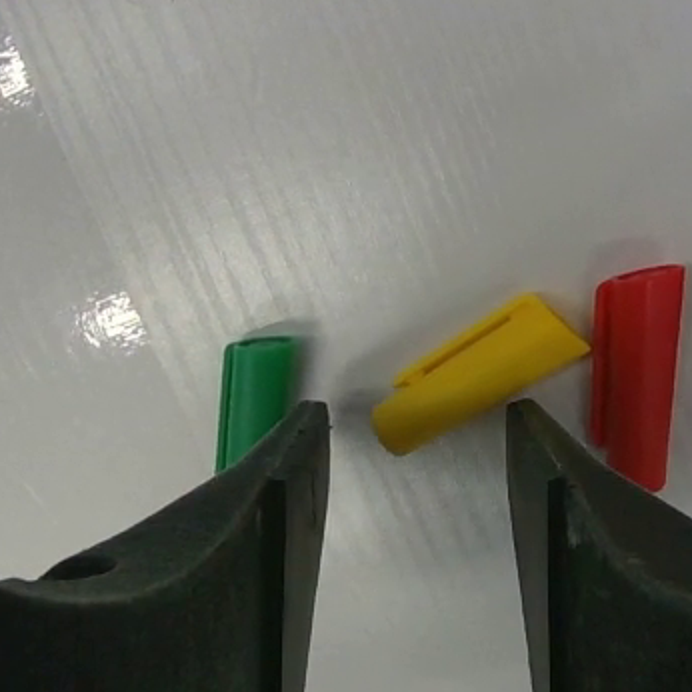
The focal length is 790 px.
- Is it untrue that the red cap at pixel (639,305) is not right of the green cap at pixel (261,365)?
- yes
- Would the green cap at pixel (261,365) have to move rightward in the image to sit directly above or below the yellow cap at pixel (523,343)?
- yes
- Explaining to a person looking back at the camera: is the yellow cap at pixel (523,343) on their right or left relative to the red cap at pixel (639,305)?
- right
